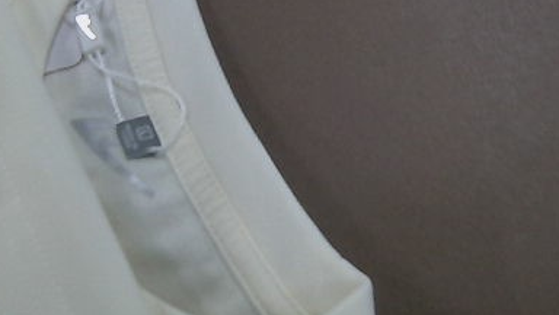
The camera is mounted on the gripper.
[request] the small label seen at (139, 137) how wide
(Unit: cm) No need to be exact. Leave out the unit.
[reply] 1
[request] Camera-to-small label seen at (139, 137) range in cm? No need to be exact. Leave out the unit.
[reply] 22
